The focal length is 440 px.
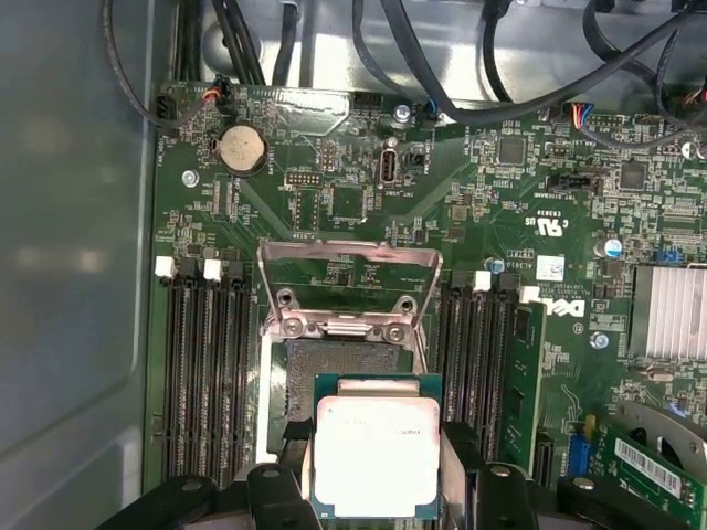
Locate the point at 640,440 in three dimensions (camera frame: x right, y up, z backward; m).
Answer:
(0.115, -0.068, -0.173)

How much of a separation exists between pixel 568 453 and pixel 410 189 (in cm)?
14.9

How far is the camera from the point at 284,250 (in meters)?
0.200

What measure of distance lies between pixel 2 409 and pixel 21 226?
51 millimetres

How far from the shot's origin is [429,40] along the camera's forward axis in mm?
214

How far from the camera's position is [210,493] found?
9.9 centimetres

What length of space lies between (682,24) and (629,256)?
0.099m

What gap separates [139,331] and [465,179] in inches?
6.51

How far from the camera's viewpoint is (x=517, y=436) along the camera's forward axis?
18.8 cm

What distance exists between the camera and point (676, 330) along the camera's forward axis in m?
0.195

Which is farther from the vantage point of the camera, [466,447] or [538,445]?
[538,445]

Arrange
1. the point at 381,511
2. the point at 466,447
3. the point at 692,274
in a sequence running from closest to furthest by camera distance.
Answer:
the point at 466,447 < the point at 381,511 < the point at 692,274

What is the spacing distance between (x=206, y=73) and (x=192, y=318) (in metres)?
0.120

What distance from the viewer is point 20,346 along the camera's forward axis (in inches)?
4.94

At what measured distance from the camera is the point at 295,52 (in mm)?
214

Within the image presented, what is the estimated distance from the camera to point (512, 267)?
0.676 feet

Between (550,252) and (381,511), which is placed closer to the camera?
(381,511)

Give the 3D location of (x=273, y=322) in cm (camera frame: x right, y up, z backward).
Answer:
(-3.7, -2.4, -20.2)

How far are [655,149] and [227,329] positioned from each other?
8.62 inches

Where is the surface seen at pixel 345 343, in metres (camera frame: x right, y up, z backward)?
(-0.004, -0.034, -0.202)

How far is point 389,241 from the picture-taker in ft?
0.669

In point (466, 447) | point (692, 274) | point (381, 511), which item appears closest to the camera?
point (466, 447)

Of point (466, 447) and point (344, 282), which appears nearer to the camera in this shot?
point (466, 447)
